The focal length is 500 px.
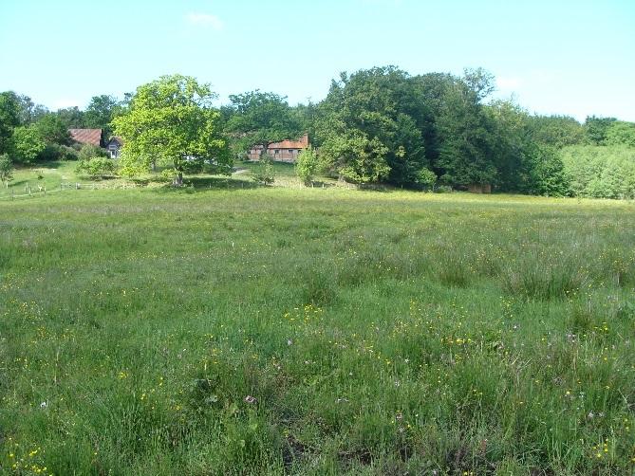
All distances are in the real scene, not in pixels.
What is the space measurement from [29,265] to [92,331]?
26.2 feet

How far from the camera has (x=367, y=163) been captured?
7262cm

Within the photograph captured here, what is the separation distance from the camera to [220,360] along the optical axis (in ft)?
17.3

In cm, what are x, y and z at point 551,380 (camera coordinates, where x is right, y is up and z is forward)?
(231, -141, 494)

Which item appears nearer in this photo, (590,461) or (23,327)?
(590,461)

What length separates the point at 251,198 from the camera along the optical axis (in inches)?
1939

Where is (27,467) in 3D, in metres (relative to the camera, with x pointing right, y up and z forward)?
(-2.19, -1.73, 3.77)

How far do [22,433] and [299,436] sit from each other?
241 centimetres

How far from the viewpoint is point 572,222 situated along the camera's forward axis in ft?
81.9

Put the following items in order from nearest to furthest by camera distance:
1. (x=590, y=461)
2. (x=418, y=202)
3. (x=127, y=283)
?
(x=590, y=461)
(x=127, y=283)
(x=418, y=202)

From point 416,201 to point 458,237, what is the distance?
32.9m

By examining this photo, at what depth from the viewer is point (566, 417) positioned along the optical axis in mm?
4293

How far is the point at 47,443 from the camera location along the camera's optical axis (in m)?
4.00

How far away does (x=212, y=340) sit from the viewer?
6633 millimetres

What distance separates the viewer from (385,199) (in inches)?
2066

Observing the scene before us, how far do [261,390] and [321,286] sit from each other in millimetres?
4277

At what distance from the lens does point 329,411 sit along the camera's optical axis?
4.61m

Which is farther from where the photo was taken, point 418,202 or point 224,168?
point 224,168

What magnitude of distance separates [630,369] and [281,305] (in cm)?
518

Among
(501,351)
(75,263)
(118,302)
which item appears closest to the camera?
(501,351)

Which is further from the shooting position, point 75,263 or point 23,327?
point 75,263

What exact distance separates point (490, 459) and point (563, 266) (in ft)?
21.1

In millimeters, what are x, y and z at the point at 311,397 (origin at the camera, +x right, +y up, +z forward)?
(-56, -1564, 4898)
